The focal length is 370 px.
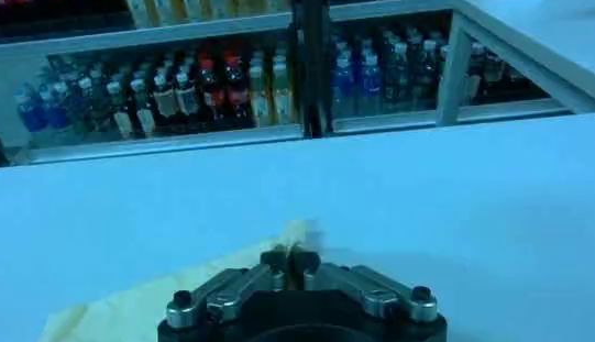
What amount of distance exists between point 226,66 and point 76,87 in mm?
468

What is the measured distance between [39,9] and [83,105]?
27.6 centimetres

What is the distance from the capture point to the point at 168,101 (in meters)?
1.080

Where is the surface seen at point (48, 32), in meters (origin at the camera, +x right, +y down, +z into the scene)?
(-0.683, -0.380, 0.972)

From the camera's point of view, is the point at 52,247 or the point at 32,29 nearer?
the point at 52,247

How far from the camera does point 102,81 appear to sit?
1103 millimetres

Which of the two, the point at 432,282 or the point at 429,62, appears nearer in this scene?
the point at 432,282

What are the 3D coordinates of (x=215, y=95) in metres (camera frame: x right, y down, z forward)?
(-0.251, -0.228, 1.098)

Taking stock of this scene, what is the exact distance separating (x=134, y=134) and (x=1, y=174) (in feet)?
2.987

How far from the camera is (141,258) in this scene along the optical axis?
230 millimetres

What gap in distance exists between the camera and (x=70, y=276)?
0.219 m

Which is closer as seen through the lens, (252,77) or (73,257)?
(73,257)

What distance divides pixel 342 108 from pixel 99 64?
0.785 m

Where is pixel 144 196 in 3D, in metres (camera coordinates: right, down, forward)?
(-0.119, 0.020, 0.278)

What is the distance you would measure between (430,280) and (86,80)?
116.7 cm

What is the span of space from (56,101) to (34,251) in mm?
1044

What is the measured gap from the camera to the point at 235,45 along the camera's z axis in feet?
3.813

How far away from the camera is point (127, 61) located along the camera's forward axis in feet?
3.878

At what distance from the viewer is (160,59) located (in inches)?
46.63

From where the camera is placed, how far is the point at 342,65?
1.075 metres

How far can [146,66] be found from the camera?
3.730 ft
